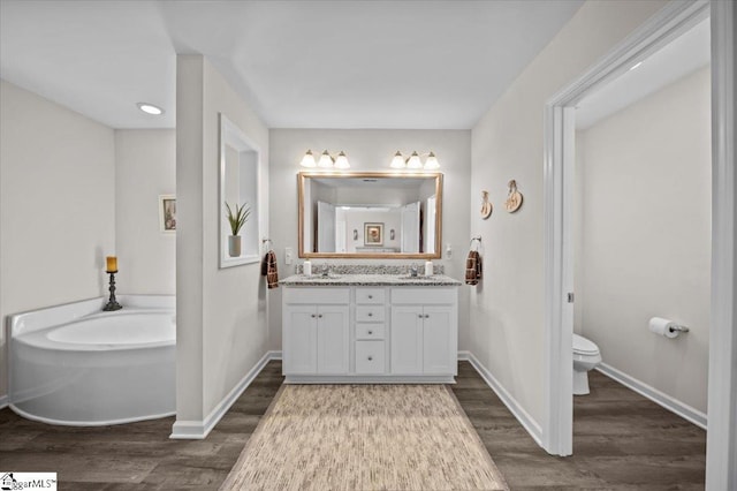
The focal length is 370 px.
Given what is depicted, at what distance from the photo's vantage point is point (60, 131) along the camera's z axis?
121 inches

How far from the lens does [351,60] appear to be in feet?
7.59

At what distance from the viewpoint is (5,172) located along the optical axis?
2643 mm

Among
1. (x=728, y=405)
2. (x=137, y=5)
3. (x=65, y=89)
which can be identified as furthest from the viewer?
(x=65, y=89)

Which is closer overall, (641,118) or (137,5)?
(137,5)

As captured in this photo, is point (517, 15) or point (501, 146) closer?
point (517, 15)

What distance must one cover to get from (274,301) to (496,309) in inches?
84.0

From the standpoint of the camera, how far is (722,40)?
3.52ft

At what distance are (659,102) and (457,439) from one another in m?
2.86

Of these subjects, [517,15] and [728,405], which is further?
[517,15]

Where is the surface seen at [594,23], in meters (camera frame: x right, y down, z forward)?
(1.05, -1.03, 1.71)

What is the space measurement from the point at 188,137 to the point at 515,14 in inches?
76.8

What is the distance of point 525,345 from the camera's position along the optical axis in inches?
96.0

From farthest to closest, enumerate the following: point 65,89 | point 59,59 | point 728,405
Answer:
point 65,89
point 59,59
point 728,405

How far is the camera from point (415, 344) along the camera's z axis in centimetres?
313

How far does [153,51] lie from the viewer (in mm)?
2209

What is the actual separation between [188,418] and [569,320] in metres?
2.34

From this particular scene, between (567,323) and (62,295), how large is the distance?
3.83 m

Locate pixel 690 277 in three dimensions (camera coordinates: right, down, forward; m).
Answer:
(2.23, 0.22, 2.56)

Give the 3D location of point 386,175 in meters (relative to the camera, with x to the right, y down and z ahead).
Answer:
(0.18, -0.70, 3.74)

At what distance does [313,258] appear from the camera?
149 inches

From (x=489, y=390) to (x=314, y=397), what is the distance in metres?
1.42

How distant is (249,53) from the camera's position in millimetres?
2230
